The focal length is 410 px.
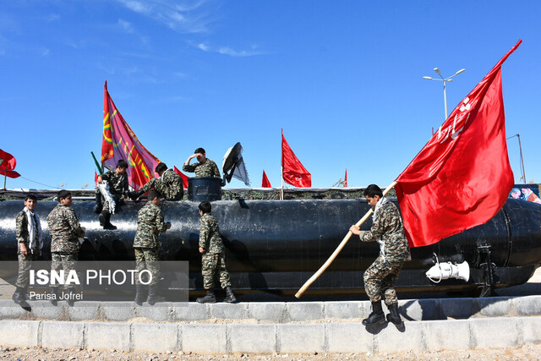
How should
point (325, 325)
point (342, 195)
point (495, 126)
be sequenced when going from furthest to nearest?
point (342, 195) → point (495, 126) → point (325, 325)

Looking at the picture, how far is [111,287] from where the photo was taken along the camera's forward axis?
7.13m

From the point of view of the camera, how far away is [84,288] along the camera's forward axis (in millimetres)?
7148

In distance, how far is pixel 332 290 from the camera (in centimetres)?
699

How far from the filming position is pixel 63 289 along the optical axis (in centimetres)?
678

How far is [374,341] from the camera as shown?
5340 millimetres

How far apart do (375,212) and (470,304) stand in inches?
92.2

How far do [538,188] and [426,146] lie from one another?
2002 centimetres

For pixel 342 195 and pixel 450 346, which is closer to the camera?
pixel 450 346

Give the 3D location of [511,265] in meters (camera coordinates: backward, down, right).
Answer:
(-7.23, 1.49, 4.26)

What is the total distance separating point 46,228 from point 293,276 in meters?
4.45

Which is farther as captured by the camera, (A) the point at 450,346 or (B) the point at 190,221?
(B) the point at 190,221

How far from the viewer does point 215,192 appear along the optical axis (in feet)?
26.1

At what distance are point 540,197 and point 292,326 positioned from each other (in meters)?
22.2

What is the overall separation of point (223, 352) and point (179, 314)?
1.11 m

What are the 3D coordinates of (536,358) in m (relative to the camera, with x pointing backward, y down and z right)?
(-5.11, 2.21, 3.32)

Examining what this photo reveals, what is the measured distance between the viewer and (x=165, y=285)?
22.7ft

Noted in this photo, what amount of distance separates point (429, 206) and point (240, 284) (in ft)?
10.9

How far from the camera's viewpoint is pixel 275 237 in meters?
7.02

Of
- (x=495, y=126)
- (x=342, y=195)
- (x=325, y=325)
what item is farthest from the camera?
(x=342, y=195)

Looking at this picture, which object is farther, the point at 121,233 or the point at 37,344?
the point at 121,233

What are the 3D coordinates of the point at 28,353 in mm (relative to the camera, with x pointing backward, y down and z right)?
(-5355, 2265, -3166)

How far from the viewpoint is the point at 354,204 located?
7.60 m
